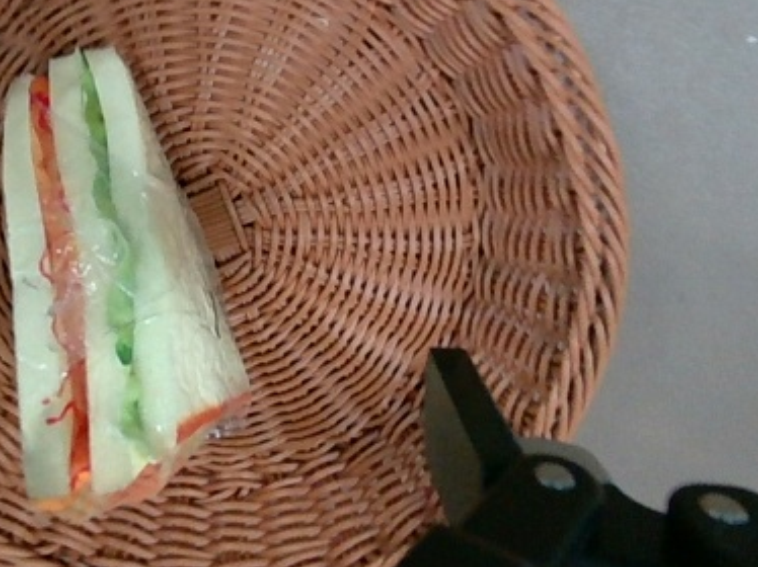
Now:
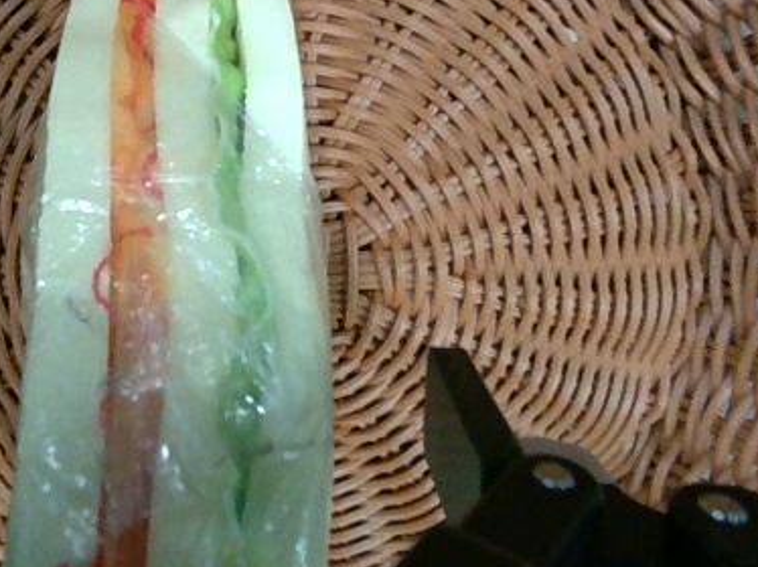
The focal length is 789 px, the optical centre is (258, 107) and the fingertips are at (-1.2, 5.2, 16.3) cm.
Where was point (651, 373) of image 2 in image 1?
[449, 297]
